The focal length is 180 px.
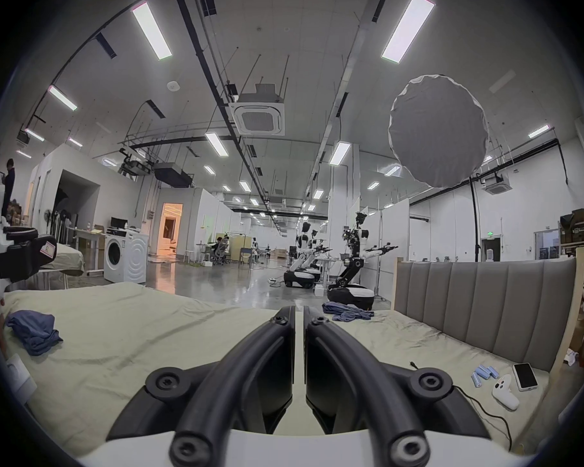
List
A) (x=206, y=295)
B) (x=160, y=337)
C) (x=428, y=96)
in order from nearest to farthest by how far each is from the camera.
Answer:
1. (x=160, y=337)
2. (x=428, y=96)
3. (x=206, y=295)

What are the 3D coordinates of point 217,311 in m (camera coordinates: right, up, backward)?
(-0.409, -0.423, -0.892)

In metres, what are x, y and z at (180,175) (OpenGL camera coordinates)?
(-4.485, 2.302, -6.241)

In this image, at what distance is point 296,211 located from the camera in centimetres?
891.5

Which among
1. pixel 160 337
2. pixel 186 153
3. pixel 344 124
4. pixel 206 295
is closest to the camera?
pixel 160 337

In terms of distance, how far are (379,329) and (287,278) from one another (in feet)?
11.605

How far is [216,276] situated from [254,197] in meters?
5.204

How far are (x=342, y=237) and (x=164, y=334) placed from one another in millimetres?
6394

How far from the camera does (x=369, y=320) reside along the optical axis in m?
0.934

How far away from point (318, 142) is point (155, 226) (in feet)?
25.938

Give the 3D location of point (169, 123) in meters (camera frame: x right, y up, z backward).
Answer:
(-4.941, 4.376, -5.429)

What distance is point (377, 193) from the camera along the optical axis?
874.6 centimetres

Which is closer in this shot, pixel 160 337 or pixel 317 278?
pixel 160 337

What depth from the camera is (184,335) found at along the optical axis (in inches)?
21.62

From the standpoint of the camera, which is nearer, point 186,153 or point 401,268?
point 401,268

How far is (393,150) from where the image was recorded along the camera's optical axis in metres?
1.278

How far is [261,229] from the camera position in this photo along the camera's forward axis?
27.486 ft

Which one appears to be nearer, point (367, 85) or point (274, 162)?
point (367, 85)

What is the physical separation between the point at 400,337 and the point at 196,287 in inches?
139.45

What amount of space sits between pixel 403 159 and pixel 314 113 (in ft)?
17.140

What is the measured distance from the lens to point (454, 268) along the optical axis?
24.59 inches

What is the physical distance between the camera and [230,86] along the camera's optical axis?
162.10 inches

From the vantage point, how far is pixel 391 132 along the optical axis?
121.4 centimetres
